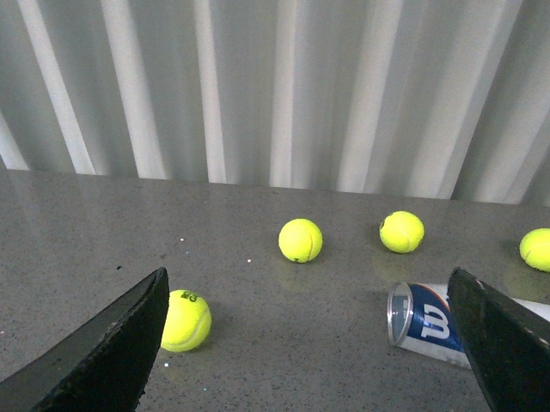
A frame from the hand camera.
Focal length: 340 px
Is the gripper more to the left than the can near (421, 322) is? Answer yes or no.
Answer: Yes.
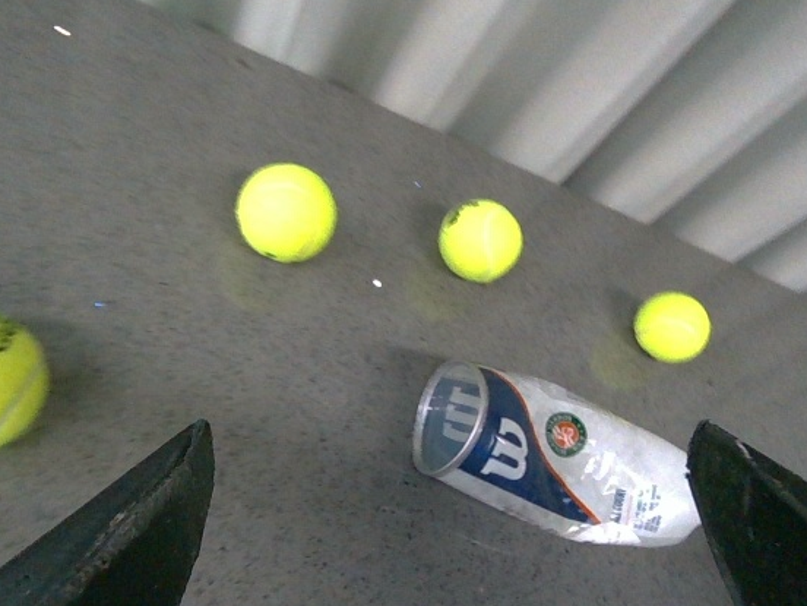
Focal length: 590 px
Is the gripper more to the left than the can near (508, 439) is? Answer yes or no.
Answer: Yes.
